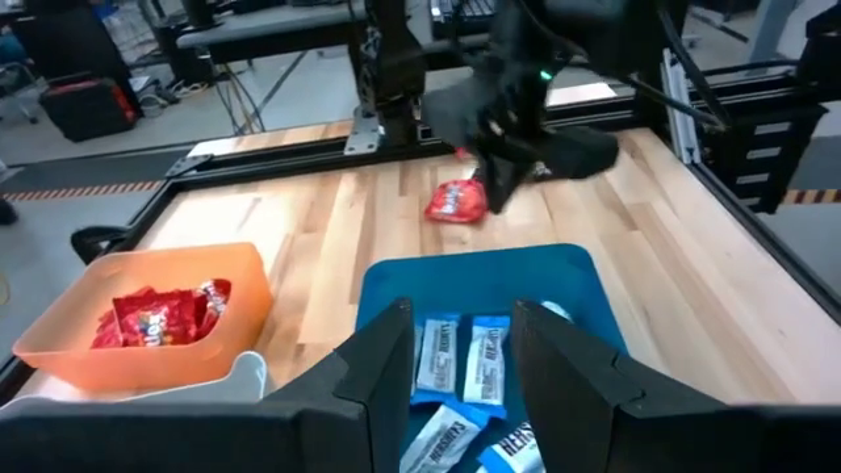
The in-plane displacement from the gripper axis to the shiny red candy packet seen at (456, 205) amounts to 2.8 cm right and 8.2 cm down.
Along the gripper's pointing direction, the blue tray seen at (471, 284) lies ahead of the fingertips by 24.2 cm.
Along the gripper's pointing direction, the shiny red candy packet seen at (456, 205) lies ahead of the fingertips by 40.5 cm.
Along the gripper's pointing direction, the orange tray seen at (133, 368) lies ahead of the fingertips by 19.0 cm.
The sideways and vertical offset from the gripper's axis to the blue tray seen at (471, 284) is 3.0 cm right and 10.8 cm down.
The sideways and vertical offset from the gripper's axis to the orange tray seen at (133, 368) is 24.8 cm left and 16.0 cm down.
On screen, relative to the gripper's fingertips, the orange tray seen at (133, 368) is lower.
